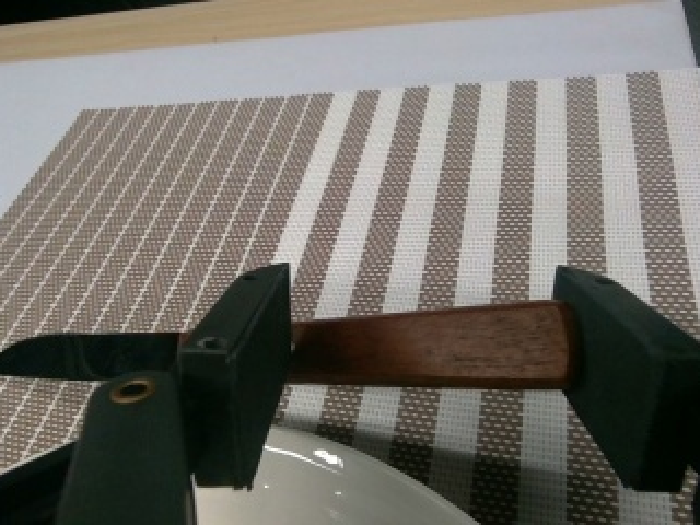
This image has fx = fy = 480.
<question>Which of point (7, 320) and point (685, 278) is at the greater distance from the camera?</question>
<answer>point (7, 320)</answer>
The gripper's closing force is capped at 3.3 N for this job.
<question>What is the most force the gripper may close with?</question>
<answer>3.3 N</answer>
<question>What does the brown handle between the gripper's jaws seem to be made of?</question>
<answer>Wood</answer>
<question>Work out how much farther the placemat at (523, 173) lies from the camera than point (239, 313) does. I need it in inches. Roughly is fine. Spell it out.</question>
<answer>four inches</answer>
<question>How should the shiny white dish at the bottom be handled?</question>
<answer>Move it gently and avoid knocking it, since it may chip or break.</answer>
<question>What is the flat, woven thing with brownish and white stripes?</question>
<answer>A placemat</answer>
